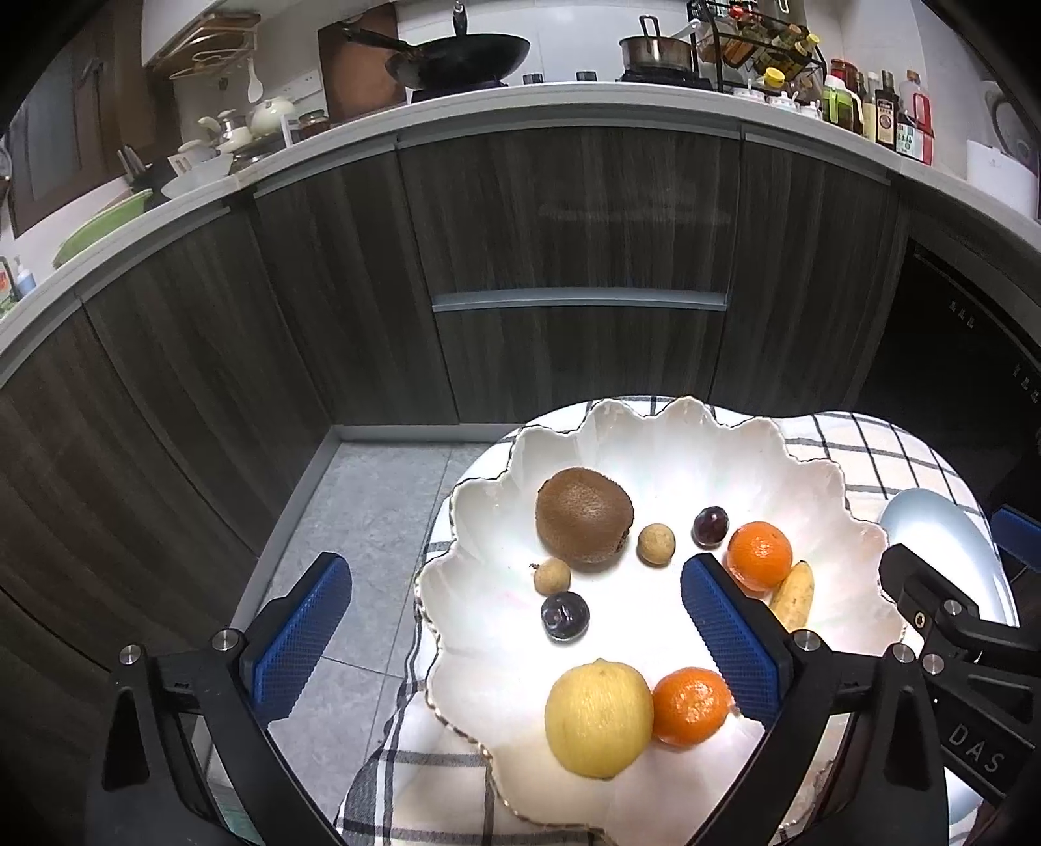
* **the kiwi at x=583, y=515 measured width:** 6.2 centimetres
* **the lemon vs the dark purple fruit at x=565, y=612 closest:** The lemon
